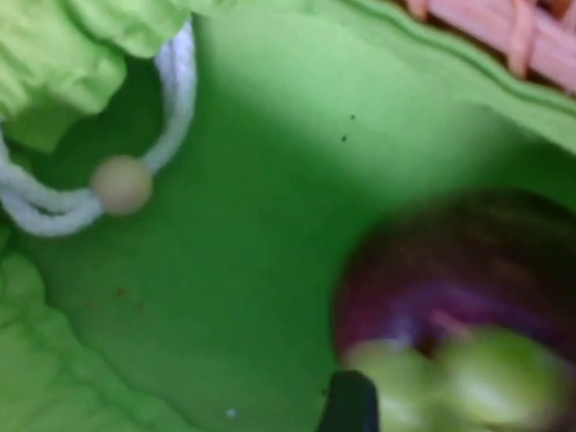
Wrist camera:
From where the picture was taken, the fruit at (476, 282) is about 16.5 cm away.
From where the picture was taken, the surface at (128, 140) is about 20.5 cm away.
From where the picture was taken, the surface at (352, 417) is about 9.8 cm away.
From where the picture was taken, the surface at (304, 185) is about 20.3 cm away.
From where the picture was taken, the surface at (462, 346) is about 16.0 cm away.
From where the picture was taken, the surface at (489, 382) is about 15.5 cm away.
